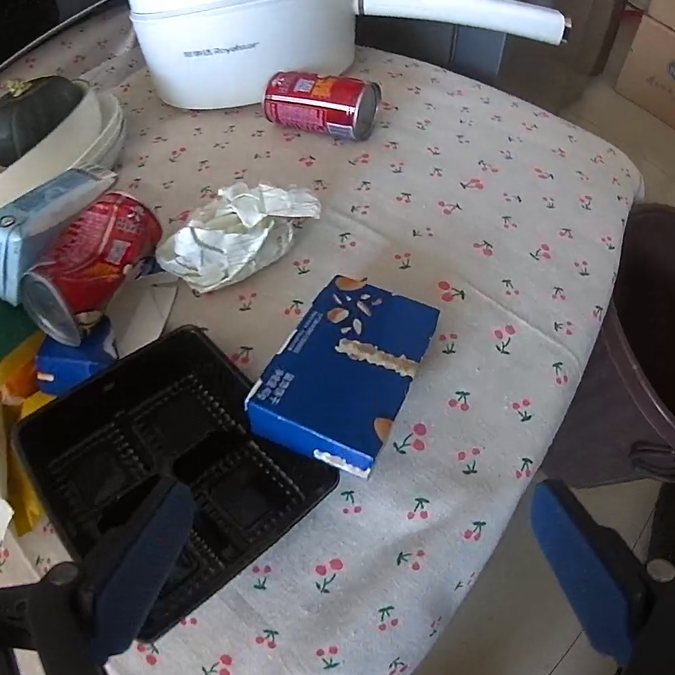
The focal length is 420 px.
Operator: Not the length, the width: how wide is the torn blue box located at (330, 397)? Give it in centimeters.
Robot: 5.6 centimeters.
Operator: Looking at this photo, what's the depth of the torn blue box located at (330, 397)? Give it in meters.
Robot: 0.168 meters.
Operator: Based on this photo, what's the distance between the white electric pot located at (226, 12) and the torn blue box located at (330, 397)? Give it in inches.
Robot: 12.1 inches.
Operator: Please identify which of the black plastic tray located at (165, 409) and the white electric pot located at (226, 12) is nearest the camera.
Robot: The black plastic tray.
